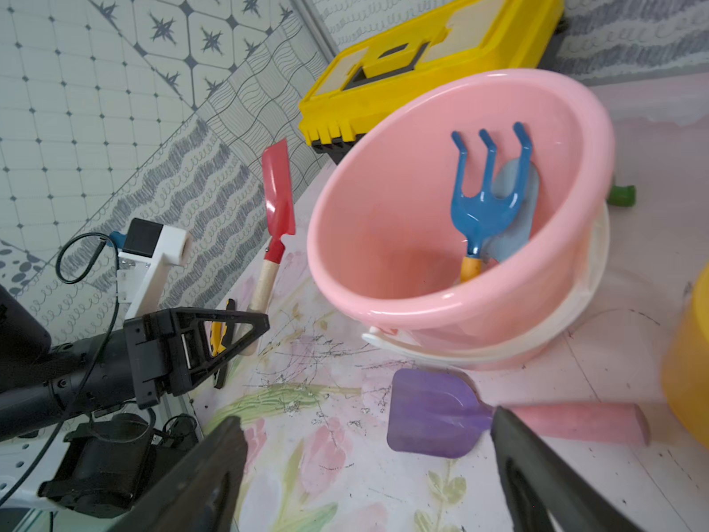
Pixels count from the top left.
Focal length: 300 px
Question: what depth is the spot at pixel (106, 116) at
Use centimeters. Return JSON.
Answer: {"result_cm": 51.8}

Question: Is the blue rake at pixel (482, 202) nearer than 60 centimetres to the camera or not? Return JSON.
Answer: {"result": true}

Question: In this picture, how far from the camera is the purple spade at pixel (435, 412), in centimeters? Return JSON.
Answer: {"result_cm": 29.6}

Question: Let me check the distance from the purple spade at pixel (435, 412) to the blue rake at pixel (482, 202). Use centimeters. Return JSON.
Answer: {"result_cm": 19.6}

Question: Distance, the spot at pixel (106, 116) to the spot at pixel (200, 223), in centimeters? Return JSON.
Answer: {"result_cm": 22.2}

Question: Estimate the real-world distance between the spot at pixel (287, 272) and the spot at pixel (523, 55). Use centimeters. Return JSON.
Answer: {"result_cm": 46.9}

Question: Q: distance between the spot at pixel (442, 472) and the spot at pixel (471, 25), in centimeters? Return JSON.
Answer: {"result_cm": 42.2}

